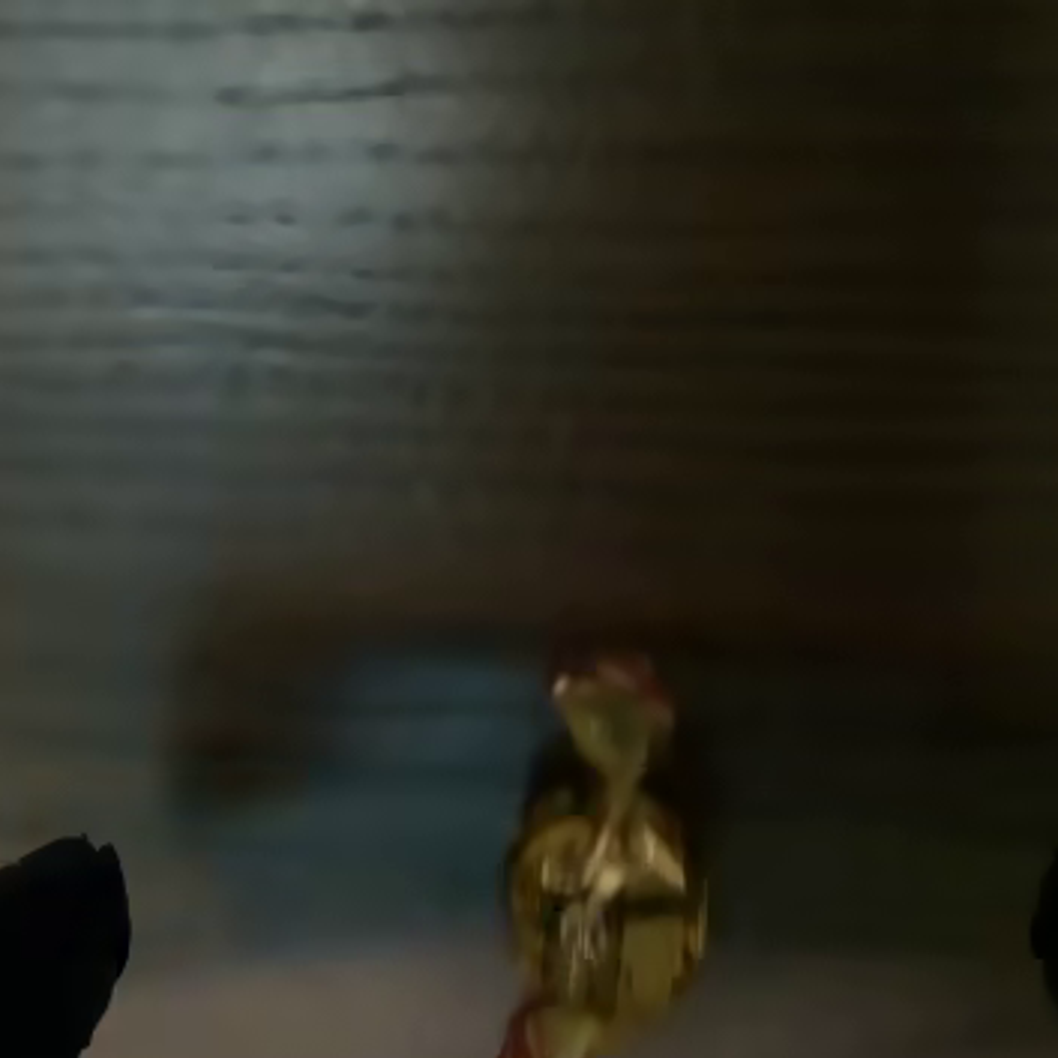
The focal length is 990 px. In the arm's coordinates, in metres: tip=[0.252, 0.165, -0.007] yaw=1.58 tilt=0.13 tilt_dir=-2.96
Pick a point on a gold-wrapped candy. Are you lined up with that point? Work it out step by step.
Gold-wrapped candy: pixel (597, 864)
Going straight down, the gripper lands at: (594, 850)
Error right in the image ≈ 0.000 m
Error up in the image ≈ -0.001 m
Image right, in the arm's axes = (cos(yaw), sin(yaw)) = (cos(1.58), sin(1.58)) = (-0.009, 1.000)
Image up, in the arm's axes = (-sin(yaw), cos(yaw)) = (-1.000, -0.009)
Move = error right × image right + error up × image up = 0.000 × (-0.009, 1.000) + (-0.001) × (-1.000, -0.009) = (0.001, 0.000) m
Goal = tip + move = (0.252, 0.165) + (0.001, 0.000) = (0.253, 0.165) m
Distance to move = √(0.001² + 0.000²) = 0.001 m
Lined up (within 0.02 m)? 0.001 < 0.02, so yes
